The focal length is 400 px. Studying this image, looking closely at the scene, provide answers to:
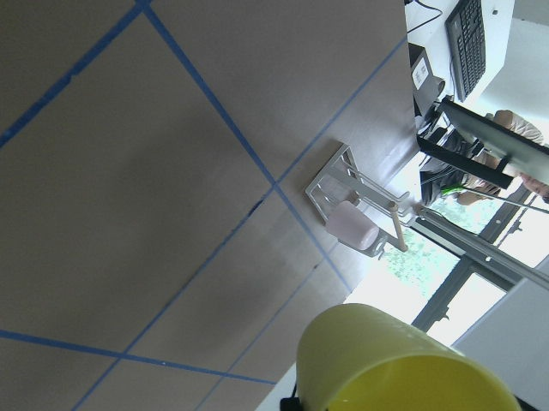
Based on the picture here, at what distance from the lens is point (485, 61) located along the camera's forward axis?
1.417 meters

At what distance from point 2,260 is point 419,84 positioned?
37.48 inches

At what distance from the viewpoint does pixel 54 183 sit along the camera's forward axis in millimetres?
438

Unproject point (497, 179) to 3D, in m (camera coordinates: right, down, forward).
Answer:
(0.630, -0.081, 1.130)

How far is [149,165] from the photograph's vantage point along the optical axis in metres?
0.516

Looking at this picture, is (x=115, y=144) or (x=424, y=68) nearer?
(x=115, y=144)

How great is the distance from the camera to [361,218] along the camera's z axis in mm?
763

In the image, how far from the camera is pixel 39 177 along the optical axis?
423 mm

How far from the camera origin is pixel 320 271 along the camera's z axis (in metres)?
1.099

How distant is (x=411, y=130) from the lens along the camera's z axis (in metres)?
1.034

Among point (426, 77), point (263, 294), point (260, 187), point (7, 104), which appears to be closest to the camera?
point (7, 104)

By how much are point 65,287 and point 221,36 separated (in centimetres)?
38.0

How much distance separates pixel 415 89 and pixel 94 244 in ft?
2.757

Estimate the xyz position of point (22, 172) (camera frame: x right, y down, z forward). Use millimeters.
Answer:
(-259, -36, 409)

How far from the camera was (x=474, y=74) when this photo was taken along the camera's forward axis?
54.14 inches

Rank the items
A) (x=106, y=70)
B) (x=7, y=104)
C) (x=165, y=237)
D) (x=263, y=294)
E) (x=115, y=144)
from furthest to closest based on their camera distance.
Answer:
(x=263, y=294)
(x=165, y=237)
(x=115, y=144)
(x=106, y=70)
(x=7, y=104)

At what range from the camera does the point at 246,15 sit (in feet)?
1.652

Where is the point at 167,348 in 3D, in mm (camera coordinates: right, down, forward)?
(-205, 271, 764)

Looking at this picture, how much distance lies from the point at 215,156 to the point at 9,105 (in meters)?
0.273

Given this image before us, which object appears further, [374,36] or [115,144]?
[374,36]

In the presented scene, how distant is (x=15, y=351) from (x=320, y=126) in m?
0.585

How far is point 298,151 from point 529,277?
0.941 meters

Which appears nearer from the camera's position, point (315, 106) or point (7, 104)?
point (7, 104)
